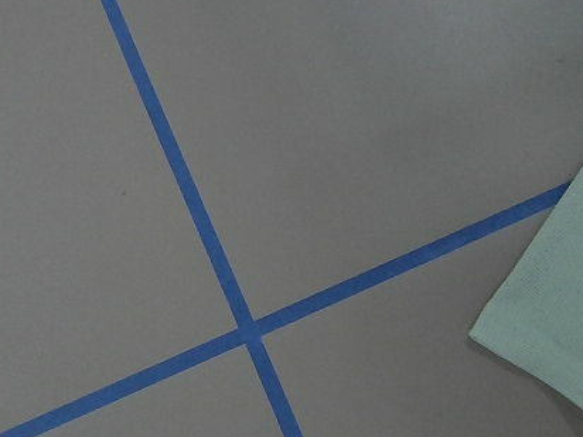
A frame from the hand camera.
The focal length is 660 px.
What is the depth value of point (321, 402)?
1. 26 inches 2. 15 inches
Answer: 2
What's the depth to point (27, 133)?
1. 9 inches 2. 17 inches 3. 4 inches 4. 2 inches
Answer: 2
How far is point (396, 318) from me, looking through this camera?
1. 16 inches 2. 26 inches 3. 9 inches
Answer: 1
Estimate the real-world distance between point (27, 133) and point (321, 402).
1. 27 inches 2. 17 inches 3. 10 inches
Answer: 3
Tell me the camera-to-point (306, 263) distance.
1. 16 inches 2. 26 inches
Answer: 1
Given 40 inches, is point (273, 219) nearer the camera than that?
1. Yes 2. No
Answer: 1
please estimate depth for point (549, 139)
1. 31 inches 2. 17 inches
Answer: 2
